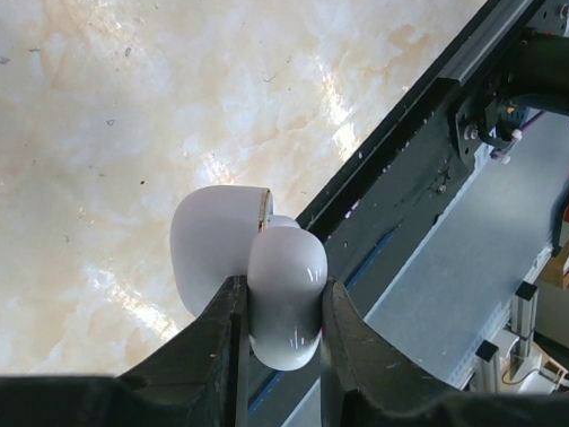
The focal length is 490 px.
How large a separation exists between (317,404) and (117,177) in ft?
0.998

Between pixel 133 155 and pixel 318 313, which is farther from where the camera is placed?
pixel 133 155

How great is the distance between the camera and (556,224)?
0.823 m

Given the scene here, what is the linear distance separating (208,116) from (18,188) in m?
0.090

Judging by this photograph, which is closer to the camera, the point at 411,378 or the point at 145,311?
the point at 411,378

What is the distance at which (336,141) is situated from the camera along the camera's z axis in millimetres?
316

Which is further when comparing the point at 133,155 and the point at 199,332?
the point at 133,155

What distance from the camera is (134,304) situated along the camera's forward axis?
0.246 metres

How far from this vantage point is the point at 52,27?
17.3 cm

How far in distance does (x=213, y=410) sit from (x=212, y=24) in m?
0.185

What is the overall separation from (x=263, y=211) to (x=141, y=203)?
0.104 metres

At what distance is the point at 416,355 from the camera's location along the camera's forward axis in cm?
56.7

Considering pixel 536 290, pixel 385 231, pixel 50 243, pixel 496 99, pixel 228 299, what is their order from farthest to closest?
pixel 536 290, pixel 496 99, pixel 385 231, pixel 50 243, pixel 228 299

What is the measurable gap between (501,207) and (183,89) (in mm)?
480

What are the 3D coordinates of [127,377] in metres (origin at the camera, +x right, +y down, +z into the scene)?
(-0.025, 0.026, 0.077)

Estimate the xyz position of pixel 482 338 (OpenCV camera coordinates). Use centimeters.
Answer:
(31.4, 19.8, 76.5)

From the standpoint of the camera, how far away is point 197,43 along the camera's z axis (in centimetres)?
21.6

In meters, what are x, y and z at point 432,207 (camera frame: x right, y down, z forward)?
(0.135, -0.005, 0.446)

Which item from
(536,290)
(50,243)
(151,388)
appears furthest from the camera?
(536,290)

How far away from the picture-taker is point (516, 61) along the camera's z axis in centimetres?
42.3

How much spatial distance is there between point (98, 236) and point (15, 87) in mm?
72

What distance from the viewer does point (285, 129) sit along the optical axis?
276 millimetres

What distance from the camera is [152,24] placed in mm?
198
